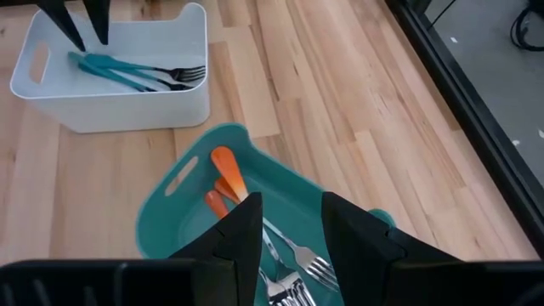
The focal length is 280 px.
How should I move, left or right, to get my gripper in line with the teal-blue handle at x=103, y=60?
left
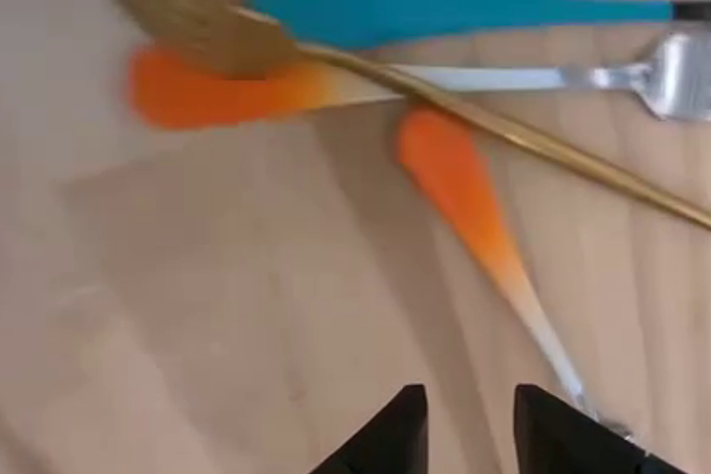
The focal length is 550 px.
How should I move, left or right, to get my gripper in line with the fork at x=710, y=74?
right
